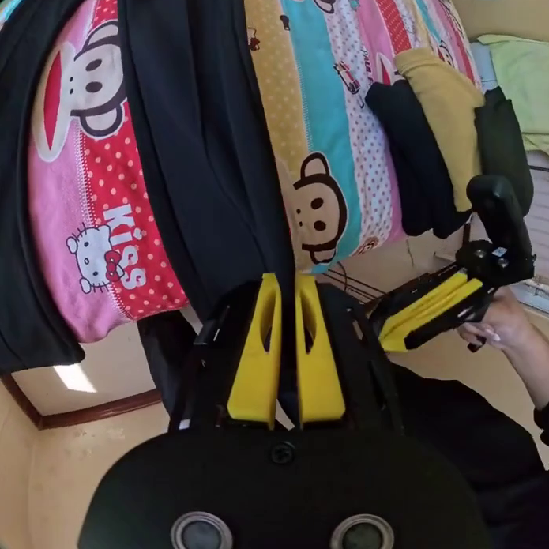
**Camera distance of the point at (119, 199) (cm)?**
about 20.4 centimetres

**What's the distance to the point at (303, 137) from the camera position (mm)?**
about 281 millimetres

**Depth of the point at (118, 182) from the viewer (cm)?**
about 19.9 centimetres

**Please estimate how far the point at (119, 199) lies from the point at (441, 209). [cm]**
about 50.3 centimetres

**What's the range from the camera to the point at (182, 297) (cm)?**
about 27.0 centimetres

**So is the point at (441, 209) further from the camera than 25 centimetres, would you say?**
yes

